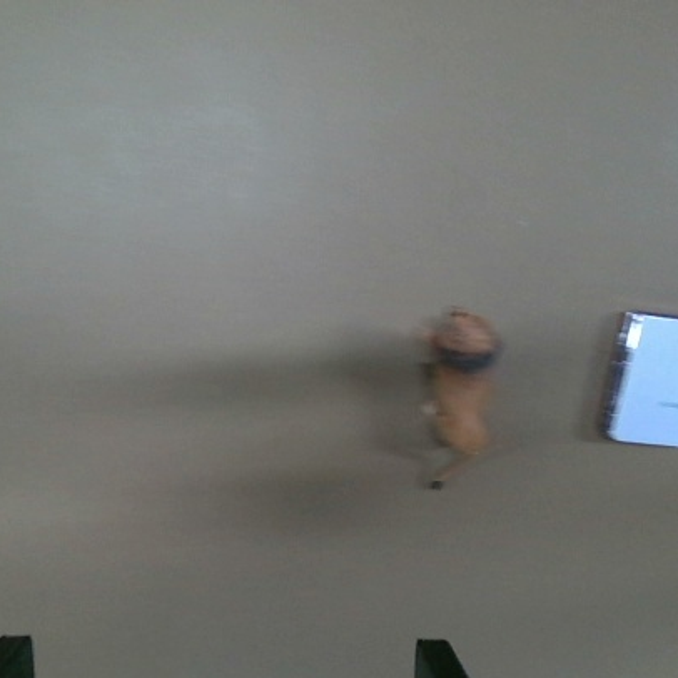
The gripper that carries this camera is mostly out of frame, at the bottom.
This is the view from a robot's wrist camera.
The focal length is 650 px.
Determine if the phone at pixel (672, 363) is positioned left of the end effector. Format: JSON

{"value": false}

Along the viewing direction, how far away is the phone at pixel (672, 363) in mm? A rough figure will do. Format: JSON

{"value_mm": 425}

